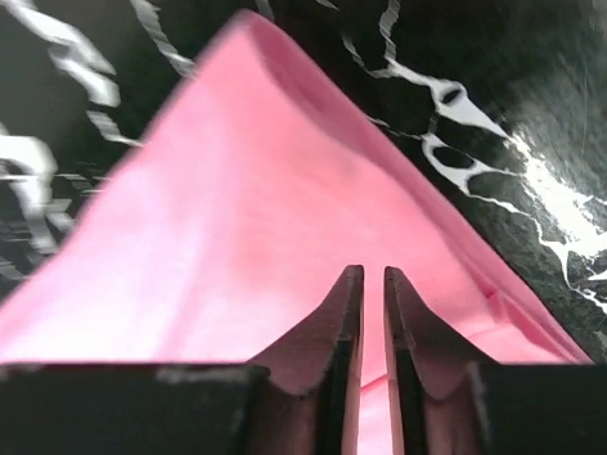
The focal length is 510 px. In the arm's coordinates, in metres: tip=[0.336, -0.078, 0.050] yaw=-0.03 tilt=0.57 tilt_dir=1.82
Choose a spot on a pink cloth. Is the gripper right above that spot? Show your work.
Pink cloth: at (262, 185)
Where the gripper would land: (385, 247)
Gap right in the image ~ -0.043 m
Gap up in the image ~ 0.021 m
Image right, in the arm's axes = (cos(yaw), sin(yaw)) = (cos(-0.03), sin(-0.03)) = (1.000, -0.030)
Image up, in the arm's axes = (-sin(yaw), cos(yaw)) = (0.030, 1.000)
Move = gap right * image right + gap up * image up = -0.043 * (1.000, -0.030) + 0.021 * (0.030, 1.000) = (-0.042, 0.022) m
Target = tip + move = (0.336, -0.078) + (-0.042, 0.022) = (0.294, -0.056) m
Distance to move = sqrt((-0.042)**2 + 0.022**2) = 0.047 m
Lined up (within 0.02 m)? 0.047 >= 0.02, so no
